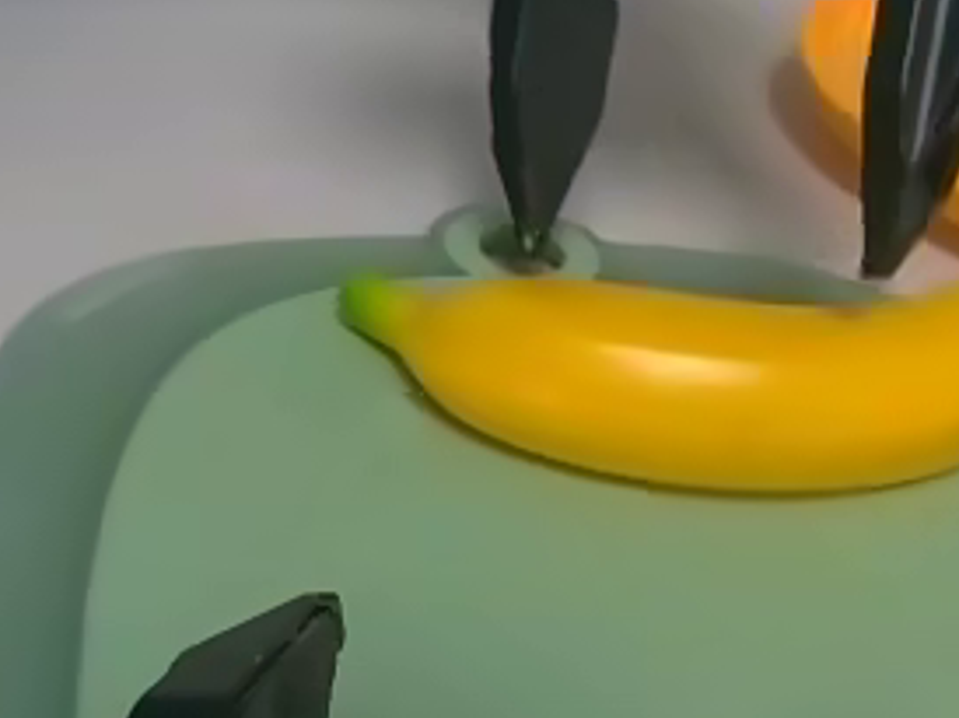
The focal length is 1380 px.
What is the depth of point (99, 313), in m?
0.263
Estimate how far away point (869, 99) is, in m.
0.237
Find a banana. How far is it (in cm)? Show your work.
Pixel: (635, 383)
Endpoints: (729, 300), (734, 489)
Size in the image = √((734 − 729)² + (489 − 300)²) = 189 px
Actual size ≈ 3.5 cm
Distance = focal length × actual size ÷ size in the image = 1380 × 3.5 ÷ 189 = 25.6 cm
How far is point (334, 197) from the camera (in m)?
0.315
